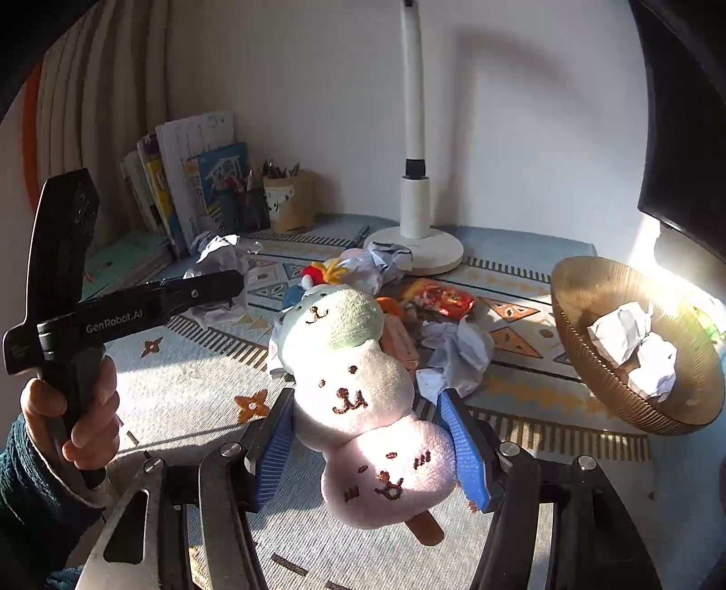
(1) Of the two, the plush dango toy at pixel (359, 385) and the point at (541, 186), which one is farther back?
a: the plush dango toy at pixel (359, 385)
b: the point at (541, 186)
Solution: b: the point at (541, 186)
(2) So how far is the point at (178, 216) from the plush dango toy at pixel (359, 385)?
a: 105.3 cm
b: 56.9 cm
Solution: b: 56.9 cm
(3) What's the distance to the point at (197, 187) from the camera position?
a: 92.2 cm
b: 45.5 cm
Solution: b: 45.5 cm
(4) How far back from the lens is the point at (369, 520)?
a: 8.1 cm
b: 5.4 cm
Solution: a: 8.1 cm
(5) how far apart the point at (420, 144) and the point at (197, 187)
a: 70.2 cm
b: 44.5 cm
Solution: b: 44.5 cm
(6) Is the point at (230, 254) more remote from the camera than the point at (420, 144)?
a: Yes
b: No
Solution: b: No
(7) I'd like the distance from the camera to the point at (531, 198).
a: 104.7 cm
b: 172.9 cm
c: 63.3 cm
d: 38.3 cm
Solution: d: 38.3 cm
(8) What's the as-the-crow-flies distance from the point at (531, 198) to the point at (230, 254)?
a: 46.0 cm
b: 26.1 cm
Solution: a: 46.0 cm
